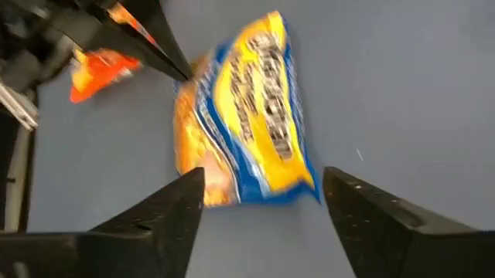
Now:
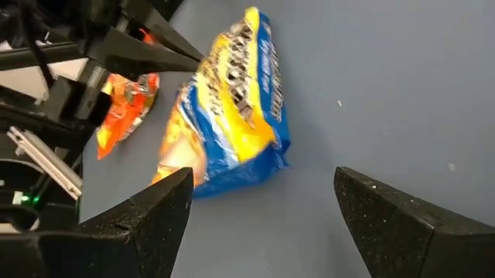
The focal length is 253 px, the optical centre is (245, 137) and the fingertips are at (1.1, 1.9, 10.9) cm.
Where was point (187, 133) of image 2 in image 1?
[212, 152]
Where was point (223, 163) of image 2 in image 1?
[257, 192]
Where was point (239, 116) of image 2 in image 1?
[274, 151]
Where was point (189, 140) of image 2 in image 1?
[215, 157]
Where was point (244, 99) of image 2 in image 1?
[285, 141]
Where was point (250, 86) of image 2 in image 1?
[290, 127]
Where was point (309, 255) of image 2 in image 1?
out of view
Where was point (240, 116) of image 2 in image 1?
[275, 152]
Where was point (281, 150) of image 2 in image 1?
[314, 191]
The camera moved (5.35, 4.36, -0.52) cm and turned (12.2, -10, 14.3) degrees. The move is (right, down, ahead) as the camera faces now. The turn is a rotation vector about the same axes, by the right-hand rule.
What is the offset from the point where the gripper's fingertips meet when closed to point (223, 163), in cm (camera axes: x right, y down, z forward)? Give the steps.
In image 1: (257, 192)
Lens distortion: small
With the camera's turn undone = (257, 192) rotated by (-12.2, 10, -14.3) degrees = (326, 243)
Parallax in x = 326 - 223 = 103 px
Pixels from centre = 326 - 245 = 81 px
Depth = (focal length · move right - pixels from centre · move ahead) / parallax = (253 · 5.35 - 81 · (-0.52)) / 103 = (1353.55 - (-42.12)) / 103 = 1395.67 / 103 = 13.6 cm
Right of the camera = (x - centre x) · depth / focal length = (223 - 245) · 13.6 / 253 = -1.2 cm
Down from the camera = (y - centre y) · depth / focal length = (163 - 137) · 13.6 / 253 = 1.4 cm
From the fingertips = (right, down, depth) - fingertips = (-1.2, 1.4, 13.6) - (1.1, 1.9, 10.9) = (-2.3, -0.5, 2.7) cm
Between the fingers? no
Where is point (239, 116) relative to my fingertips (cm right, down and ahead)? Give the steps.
In image 1: (274, 151)
Lens distortion: small
With the camera's turn undone = (274, 151) rotated by (-12.2, 10, -14.3) degrees = (331, 194)
Parallax in x = 331 - 239 = 92 px
Pixels from centre = 331 - 245 = 86 px
Depth = (focal length · move right - pixels from centre · move ahead) / parallax = (253 · 5.35 - 86 · (-0.52)) / 92 = (1353.55 - (-44.72)) / 92 = 1398.27 / 92 = 15.2 cm
Right of the camera = (x - centre x) · depth / focal length = (239 - 245) · 15.2 / 253 = -0.4 cm
Down from the camera = (y - centre y) · depth / focal length = (116 - 137) · 15.2 / 253 = -1.3 cm
From the fingertips = (right, down, depth) - fingertips = (-0.4, -1.3, 15.2) - (1.1, 1.9, 10.9) = (-1.5, -3.2, 4.3) cm
Between the fingers? no
